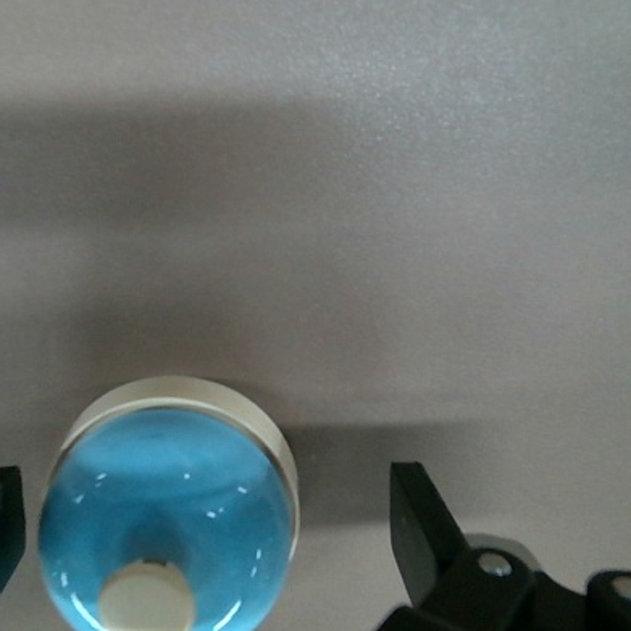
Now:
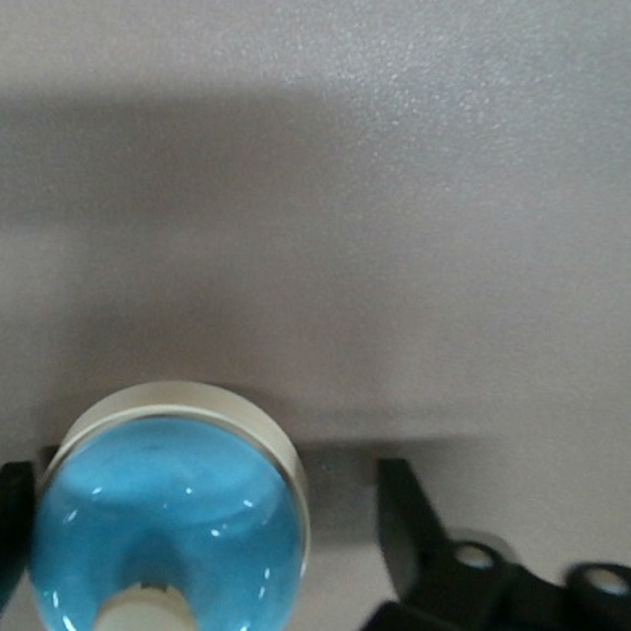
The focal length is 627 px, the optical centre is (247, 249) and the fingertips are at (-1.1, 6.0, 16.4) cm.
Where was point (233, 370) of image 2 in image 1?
[229, 366]
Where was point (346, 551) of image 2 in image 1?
[334, 535]
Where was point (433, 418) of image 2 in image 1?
[416, 411]
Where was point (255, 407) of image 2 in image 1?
[248, 400]
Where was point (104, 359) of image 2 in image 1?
[109, 355]
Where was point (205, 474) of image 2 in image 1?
[201, 461]
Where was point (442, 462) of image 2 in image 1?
[425, 452]
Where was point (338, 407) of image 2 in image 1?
[326, 401]
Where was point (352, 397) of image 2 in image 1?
[339, 392]
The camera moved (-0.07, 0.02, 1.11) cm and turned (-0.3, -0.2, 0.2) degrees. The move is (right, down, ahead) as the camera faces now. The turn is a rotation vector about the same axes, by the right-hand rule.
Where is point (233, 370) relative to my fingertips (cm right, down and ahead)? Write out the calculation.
Match in image 1: (229, 366)
Lens distortion: small
With the camera's turn undone = (229, 366) rotated by (0.3, 0.2, -0.2) degrees = (232, 363)
Parallax in y = 363 - 370 = -7 px, too small to triangulate
Depth by eye: about 14.4 cm
Right of the camera = (x - centre x) * depth / focal length = (233 - 247) * 14.4 / 627 = -0.3 cm
Down from the camera = (y - centre y) * depth / focal length = (370 - 249) * 14.4 / 627 = 2.8 cm
From the fingertips = (right, down, depth) - fingertips = (-0.3, 2.8, 14.4) - (-1.1, 6.0, 16.4) = (0.8, -3.2, -2.0) cm
Is that point where the fingertips would close? no
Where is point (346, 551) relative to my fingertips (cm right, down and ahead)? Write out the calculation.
Match in image 1: (334, 535)
Lens distortion: small
With the camera's turn undone = (334, 535) rotated by (0.3, 0.2, -0.2) degrees = (337, 531)
Parallax in y = 531 - 551 = -20 px
Pixels from centre = 531 - 249 = 282 px
Depth = (focal length * move down - pixels from centre * move ahead) / parallax = (627 * 0.02 - 282 * 1.11) / (-20) = (12.54 - 313.02) / (-20) = -300.48 / (-20) = 15.0 cm
Right of the camera = (x - centre x) * depth / focal length = (346 - 247) * 15.0 / 627 = 2.4 cm
Down from the camera = (y - centre y) * depth / focal length = (551 - 249) * 15.0 / 627 = 7.2 cm
From the fingertips = (right, down, depth) - fingertips = (2.4, 7.2, 15.0) - (-1.1, 6.0, 16.4) = (3.5, 1.2, -1.4) cm
Is that point where the fingertips would close? maybe
